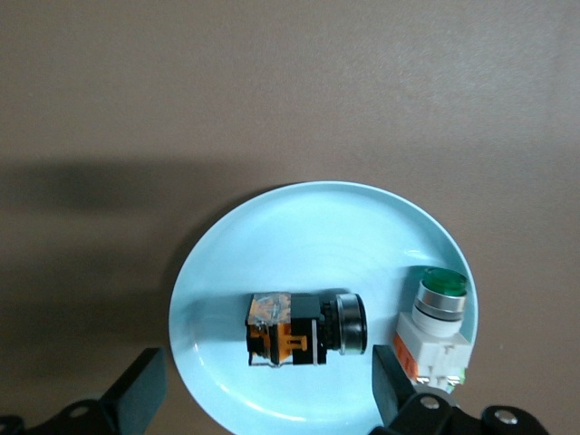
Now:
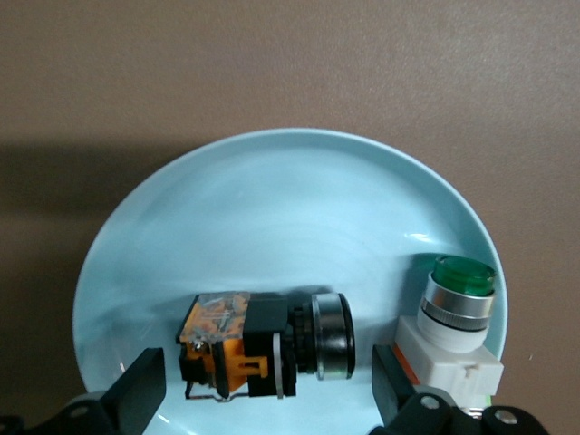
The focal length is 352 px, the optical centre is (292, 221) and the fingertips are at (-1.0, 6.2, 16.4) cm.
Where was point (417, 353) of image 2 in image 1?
[411, 337]
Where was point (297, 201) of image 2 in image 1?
[325, 228]
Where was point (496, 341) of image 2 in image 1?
[469, 329]
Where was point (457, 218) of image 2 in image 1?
[440, 241]
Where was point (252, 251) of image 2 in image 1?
[292, 263]
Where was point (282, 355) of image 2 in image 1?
[318, 334]
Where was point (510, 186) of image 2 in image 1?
[480, 217]
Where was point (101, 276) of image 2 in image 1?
[188, 280]
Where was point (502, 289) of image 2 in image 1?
[472, 291]
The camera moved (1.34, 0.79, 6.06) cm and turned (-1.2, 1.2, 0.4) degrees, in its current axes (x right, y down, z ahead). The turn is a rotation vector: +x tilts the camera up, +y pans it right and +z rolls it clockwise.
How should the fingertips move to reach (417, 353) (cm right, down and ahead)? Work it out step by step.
Same point in image 1: (411, 337)
Lens distortion: small
Corrected for the turn = (411, 337) rotated by (1.2, -1.2, -0.4) degrees = (403, 327)
Parallax in y = 327 − 353 = -26 px
Pixels from centre = 327 − 221 = 106 px
Depth = (focal length × move down − pixels from centre × move ahead) / parallax = (352 × 0.79 − 106 × 6.06) / (-26) = (278.08 − 642.36) / (-26) = -364.28 / (-26) = 14.0 cm
Right of the camera = (x − centre x) × depth / focal length = (417 − 292) × 14.0 / 352 = 5.0 cm
Down from the camera = (y − centre y) × depth / focal length = (353 − 221) × 14.0 / 352 = 5.2 cm
Offset = (right, down, depth) − fingertips = (5.0, 5.2, 14.0) − (-1.0, 6.2, 16.4) = (6.0, -1.0, -2.4) cm
Would the fingertips close on that exact spot? no
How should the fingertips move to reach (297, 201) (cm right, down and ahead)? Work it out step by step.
Same point in image 1: (325, 228)
Lens distortion: small
Corrected for the turn = (325, 228) rotated by (1.2, -1.2, -0.4) degrees = (318, 220)
Parallax in x = 318 − 297 = 21 px
Pixels from centre = 318 − 292 = 26 px
Depth = (focal length × move right − pixels from centre × move ahead) / parallax = (352 × 1.34 − 26 × 6.06) / 21 = (471.68 − 157.56) / 21 = 314.12 / 21 = 15.0 cm
Right of the camera = (x − centre x) × depth / focal length = (297 − 292) × 15.0 / 352 = 0.2 cm
Down from the camera = (y − centre y) × depth / focal length = (201 − 221) × 15.0 / 352 = -0.9 cm
Offset = (right, down, depth) − fingertips = (0.2, -0.9, 15.0) − (-1.0, 6.2, 16.4) = (1.2, -7.1, -1.4) cm
Would the fingertips close on that exact spot? no
